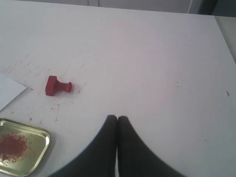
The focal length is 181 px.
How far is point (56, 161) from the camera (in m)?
0.313
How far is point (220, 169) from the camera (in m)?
0.299
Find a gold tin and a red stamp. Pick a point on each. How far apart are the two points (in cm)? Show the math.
Gold tin: pixel (18, 145), depth ≈ 32.9 cm
Red stamp: pixel (57, 86), depth ≈ 40.3 cm
Gap in the image plane ≈ 11.3 cm
Depth gap = 40.3 - 32.9 = 7.4 cm
Total distance = √(gap in the image plane² + depth gap²) = √(11.3² + 7.4²) = 13.5 cm
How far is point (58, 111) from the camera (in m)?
0.374
